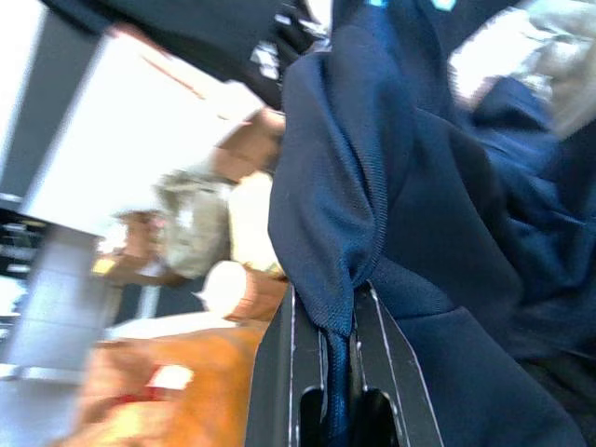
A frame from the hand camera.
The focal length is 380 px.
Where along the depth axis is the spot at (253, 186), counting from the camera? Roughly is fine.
Roughly 88 cm
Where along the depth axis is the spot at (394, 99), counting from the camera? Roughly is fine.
Roughly 11 cm
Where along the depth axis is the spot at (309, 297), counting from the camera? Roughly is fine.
Roughly 8 cm
